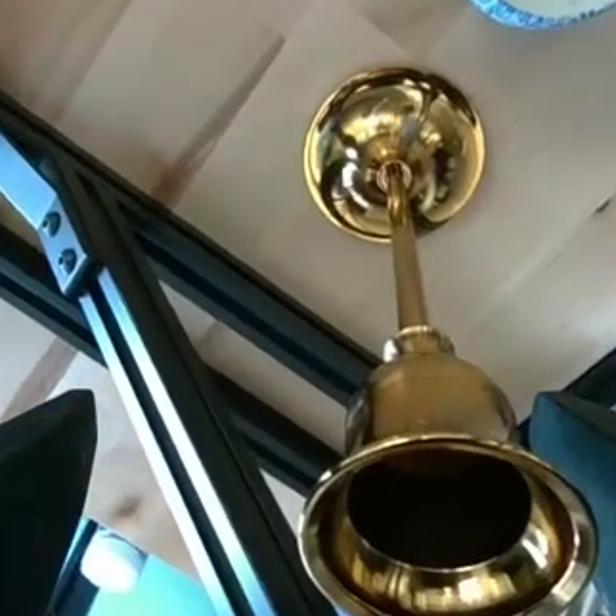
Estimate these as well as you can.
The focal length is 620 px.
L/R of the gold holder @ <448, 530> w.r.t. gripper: right
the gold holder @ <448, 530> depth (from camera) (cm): 8.2
